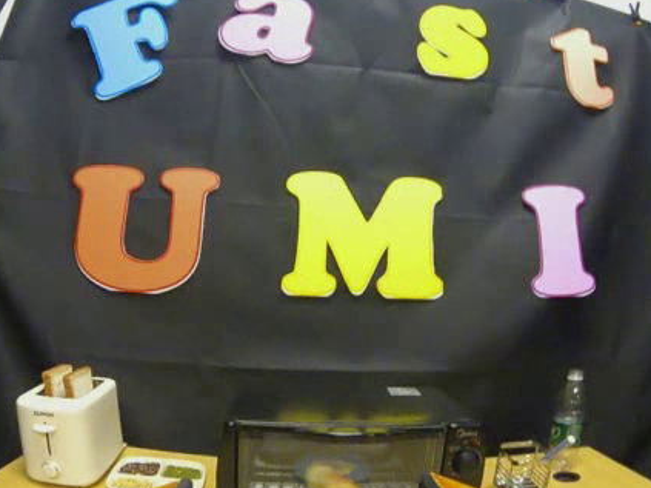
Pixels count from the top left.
What's the as-the-crow-flies distance from the spot at <142, 210> to the spot at <282, 60>, in centimeters? -> Roughly 48.9 centimeters in a straight line.
What's the as-the-crow-flies distance from the spot at <36, 270> to the spot at <343, 117>, in centimeters? -> Roughly 74.4 centimeters in a straight line.
What's the as-the-crow-flies distance from the spot at <280, 408> to the spot at <103, 86>, in centimeters? -> Roughly 85.4 centimeters in a straight line.
Need depth of the spot at <145, 125> from the camera. In centimeters, please. -> About 97.9 centimeters from the camera.
I'm trying to figure out if the spot at <142, 210> or the spot at <280, 408> is closer to the camera. Which? -> That's the spot at <280, 408>.
Depth ordering question: the spot at <36, 270> in front of the spot at <282, 60> relative to the camera? -> Yes
Depth of the spot at <103, 86> from the viewer, in centimeters? -> Estimated at 96.2 centimeters.
For this image, determine the depth of the spot at <343, 117>. In centimeters, please. -> That's 104.2 centimeters.
